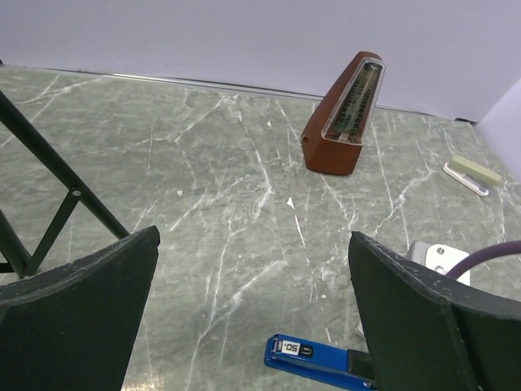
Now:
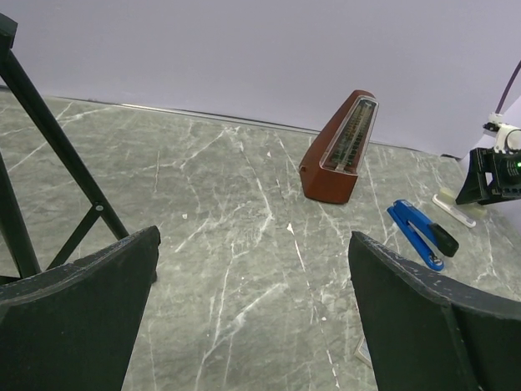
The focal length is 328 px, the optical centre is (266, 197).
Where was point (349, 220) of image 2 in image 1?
[353, 192]
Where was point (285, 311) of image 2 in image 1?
[283, 289]
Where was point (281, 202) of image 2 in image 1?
[281, 175]
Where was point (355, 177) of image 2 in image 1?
[359, 147]
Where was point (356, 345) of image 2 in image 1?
[357, 323]
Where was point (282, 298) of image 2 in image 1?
[281, 276]
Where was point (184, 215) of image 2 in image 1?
[179, 192]
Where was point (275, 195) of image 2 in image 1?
[275, 167]
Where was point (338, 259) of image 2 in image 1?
[340, 234]
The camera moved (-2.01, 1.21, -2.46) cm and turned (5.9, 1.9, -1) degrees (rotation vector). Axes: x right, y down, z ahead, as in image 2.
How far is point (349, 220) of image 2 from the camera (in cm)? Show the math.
Same point in image 1: (353, 192)
Lens distortion: small
Corrected for the turn = (353, 192) rotated by (-5.9, -1.9, 1) degrees = (342, 227)
Shift in x = 342 - 349 = -7 px, too small to triangulate
Depth by eye ≈ 62.2 cm
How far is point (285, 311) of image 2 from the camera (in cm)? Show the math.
Same point in image 1: (283, 289)
Lens distortion: small
Corrected for the turn = (283, 289) rotated by (-5.9, -1.9, 1) degrees = (271, 327)
Shift in y = 327 - 311 = 16 px
Pixels from centre = 327 - 197 = 130 px
Depth = (focal length × move down - pixels from centre × move ahead) / shift = (328 × 1.21 - 130 × (-2.46)) / 16 = (396.88 - (-319.8)) / 16 = 716.68 / 16 = 44.8 cm
